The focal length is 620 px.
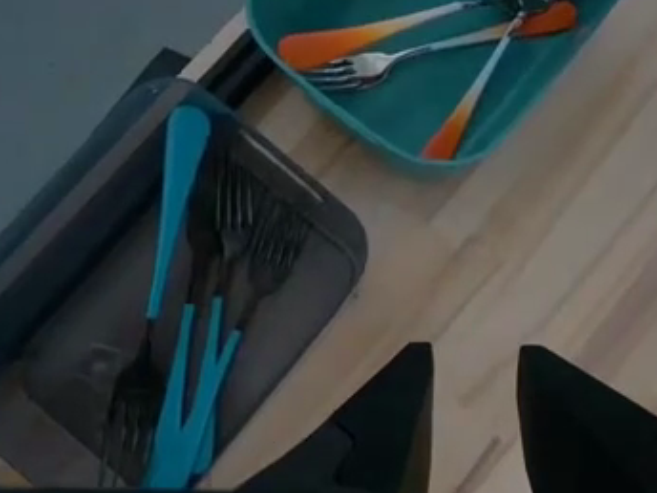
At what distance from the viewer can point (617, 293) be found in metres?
0.340

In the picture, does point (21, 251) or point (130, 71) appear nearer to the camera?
point (21, 251)

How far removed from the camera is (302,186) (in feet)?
1.151

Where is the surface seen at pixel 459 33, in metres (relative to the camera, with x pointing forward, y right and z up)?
(0.373, 0.080, 0.130)

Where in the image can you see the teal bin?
[386,123]

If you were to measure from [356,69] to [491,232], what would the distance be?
12.4cm

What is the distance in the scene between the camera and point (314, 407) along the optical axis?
35.0 cm

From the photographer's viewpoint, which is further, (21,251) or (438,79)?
(438,79)

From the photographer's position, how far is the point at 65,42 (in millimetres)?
1348

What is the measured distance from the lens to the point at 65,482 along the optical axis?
35.4 cm

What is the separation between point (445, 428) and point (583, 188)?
163 mm

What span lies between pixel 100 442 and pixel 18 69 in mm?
1193

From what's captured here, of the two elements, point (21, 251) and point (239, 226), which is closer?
point (21, 251)

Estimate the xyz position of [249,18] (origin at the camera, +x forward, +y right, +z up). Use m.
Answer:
(0.307, -0.036, 0.108)

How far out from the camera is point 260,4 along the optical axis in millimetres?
318

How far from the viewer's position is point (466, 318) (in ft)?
1.142

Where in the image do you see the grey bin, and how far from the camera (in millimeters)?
[331,235], 362 millimeters

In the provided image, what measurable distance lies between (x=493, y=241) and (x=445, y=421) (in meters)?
0.107

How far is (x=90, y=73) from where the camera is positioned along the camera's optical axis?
132.9 cm
